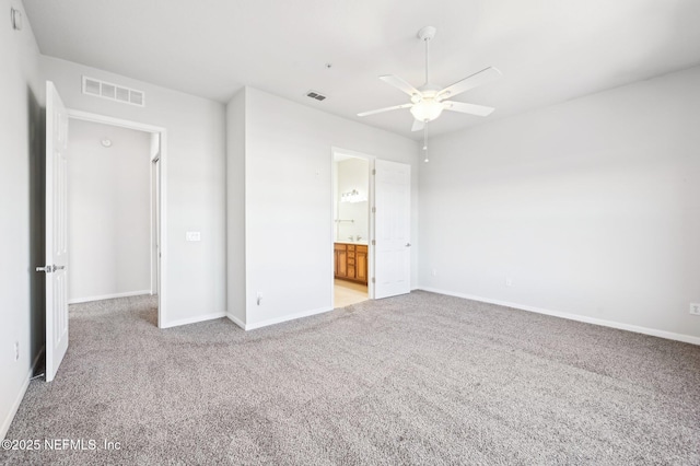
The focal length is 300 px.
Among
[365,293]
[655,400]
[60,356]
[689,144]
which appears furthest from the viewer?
[365,293]

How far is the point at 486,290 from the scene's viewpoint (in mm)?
4961

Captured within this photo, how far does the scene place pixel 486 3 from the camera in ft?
7.43

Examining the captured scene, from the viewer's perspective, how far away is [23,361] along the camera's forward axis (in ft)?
7.26

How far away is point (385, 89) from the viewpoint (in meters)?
3.63

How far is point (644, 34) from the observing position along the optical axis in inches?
104

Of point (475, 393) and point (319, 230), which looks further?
point (319, 230)

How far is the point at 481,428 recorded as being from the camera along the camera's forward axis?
1862 millimetres

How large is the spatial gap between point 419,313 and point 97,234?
5.38 metres

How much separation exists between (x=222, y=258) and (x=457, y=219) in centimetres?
389

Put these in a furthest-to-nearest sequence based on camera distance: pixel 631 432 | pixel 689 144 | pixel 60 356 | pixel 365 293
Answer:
pixel 365 293 > pixel 689 144 > pixel 60 356 > pixel 631 432

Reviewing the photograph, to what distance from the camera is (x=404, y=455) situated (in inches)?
64.3

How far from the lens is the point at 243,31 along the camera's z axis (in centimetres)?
262

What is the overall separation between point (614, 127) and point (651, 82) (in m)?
0.53

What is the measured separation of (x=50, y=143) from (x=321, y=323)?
3.12 m

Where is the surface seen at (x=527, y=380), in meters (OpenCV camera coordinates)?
(1.45, 1.20, 2.46)

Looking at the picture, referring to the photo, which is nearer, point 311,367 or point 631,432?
point 631,432

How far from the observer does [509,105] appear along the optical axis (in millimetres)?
4188

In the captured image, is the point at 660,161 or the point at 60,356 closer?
the point at 60,356

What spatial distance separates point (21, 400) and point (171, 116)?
3.03 meters

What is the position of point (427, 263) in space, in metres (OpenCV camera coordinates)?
(1.49, 0.58, 5.81)

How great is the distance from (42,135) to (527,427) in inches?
181

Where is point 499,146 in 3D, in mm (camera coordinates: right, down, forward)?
(2364, -1377, 4773)
